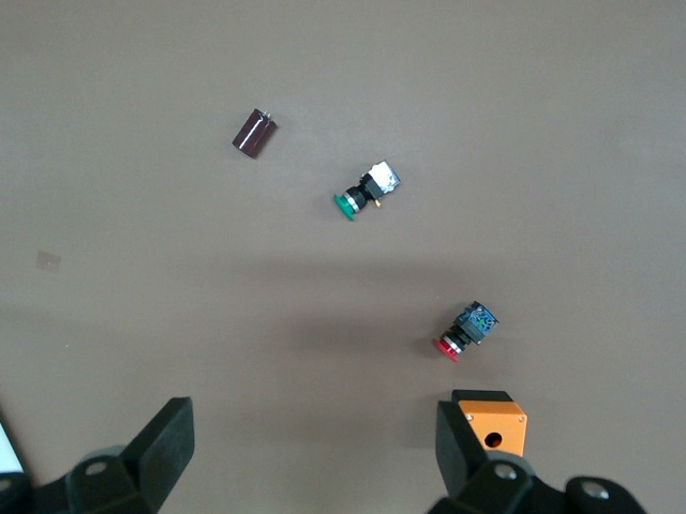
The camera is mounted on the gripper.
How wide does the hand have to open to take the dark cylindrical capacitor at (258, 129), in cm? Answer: 3.2 cm
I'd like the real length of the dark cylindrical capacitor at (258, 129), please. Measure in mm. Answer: 53 mm
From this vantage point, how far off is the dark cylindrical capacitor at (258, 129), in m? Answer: 0.489 m
